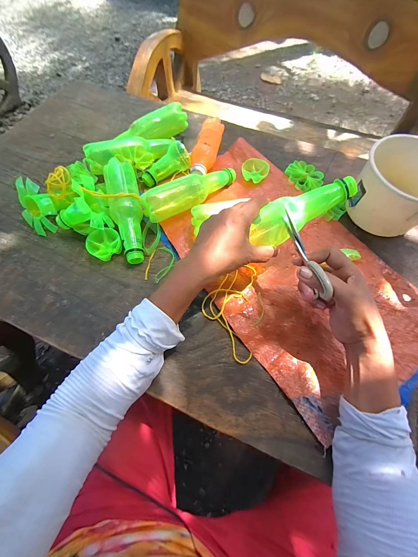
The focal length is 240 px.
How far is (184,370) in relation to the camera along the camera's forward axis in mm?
336

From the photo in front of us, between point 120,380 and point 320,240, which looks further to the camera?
point 320,240

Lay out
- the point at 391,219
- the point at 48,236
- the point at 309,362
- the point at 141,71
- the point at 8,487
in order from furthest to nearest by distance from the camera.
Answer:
the point at 141,71 > the point at 48,236 > the point at 391,219 > the point at 309,362 > the point at 8,487

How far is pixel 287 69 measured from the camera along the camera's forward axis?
6.956 ft

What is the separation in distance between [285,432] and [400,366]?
0.617 feet

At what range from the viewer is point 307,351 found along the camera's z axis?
1.134 ft

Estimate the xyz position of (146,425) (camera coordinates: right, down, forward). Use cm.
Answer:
(-12.2, 28.8, 46.2)

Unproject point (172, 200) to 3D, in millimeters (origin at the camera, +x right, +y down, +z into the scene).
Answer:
(-67, -141, 437)

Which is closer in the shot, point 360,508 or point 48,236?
point 360,508

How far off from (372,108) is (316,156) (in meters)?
1.988

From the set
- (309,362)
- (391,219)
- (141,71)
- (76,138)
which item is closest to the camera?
(309,362)

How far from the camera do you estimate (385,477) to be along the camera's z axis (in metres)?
0.231

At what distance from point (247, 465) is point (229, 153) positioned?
970 mm

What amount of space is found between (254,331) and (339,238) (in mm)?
241

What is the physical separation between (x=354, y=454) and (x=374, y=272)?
27.9cm

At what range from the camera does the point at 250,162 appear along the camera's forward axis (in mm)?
501

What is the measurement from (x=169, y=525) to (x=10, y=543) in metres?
0.271

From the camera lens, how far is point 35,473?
20.3 cm

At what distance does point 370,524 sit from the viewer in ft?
0.741

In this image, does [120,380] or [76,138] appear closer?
[120,380]

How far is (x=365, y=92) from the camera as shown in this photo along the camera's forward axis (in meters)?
1.973

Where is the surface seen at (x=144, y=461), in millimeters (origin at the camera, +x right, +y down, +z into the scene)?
(-118, 337, 432)

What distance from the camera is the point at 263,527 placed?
15.83 inches
